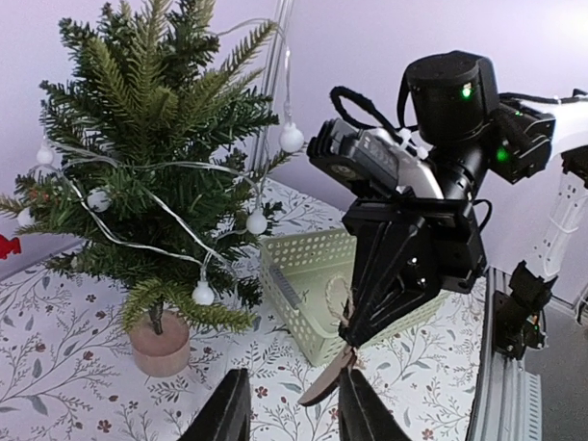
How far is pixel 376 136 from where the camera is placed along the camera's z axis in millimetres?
178

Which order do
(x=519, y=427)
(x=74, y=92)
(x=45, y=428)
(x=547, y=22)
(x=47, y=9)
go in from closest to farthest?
1. (x=74, y=92)
2. (x=45, y=428)
3. (x=47, y=9)
4. (x=519, y=427)
5. (x=547, y=22)

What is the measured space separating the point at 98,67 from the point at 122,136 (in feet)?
0.21

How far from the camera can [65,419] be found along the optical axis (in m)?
0.27

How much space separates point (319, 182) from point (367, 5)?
1.622 feet

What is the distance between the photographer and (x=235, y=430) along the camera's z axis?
0.243ft

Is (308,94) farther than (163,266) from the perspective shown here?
Yes

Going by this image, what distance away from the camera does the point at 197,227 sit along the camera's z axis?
0.21m

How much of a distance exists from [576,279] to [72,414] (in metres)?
1.05

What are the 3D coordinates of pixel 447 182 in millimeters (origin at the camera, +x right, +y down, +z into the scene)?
(116, -29, 230)

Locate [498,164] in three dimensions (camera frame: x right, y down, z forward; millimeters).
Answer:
(182, -49, 250)

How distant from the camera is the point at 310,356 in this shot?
42.2cm

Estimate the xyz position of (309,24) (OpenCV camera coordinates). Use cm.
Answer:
(4.1, -52.0, 76.5)

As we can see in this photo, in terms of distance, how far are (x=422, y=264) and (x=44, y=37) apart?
1.855ft

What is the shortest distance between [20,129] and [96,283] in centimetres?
27.6

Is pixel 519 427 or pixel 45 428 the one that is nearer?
pixel 45 428

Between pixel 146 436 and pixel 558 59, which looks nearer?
pixel 146 436

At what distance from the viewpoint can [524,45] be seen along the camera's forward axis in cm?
52.6

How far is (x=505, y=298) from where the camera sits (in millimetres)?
619

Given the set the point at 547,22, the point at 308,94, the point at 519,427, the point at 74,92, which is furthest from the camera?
the point at 308,94

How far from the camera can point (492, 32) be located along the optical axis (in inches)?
21.76

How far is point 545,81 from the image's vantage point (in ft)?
1.74

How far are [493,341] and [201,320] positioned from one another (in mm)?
567
